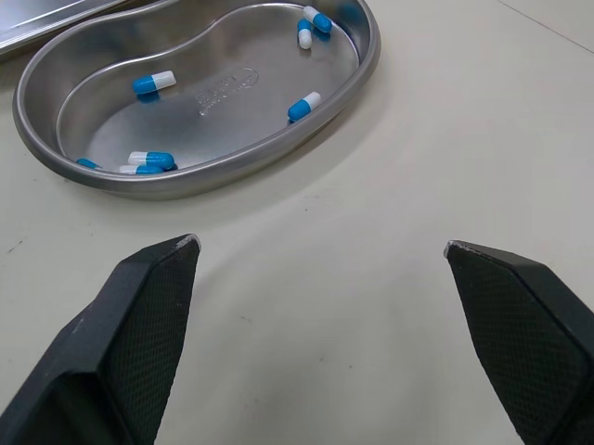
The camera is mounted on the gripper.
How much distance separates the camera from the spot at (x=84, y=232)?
~15.4 centimeters
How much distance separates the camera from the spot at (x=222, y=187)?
~16.2 centimeters
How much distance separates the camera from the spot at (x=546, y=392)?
~6.4 centimeters
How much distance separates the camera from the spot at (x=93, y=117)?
~17.9 centimeters
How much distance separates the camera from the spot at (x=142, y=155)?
~16.3 centimeters
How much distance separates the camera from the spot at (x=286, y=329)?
~13.2 centimeters
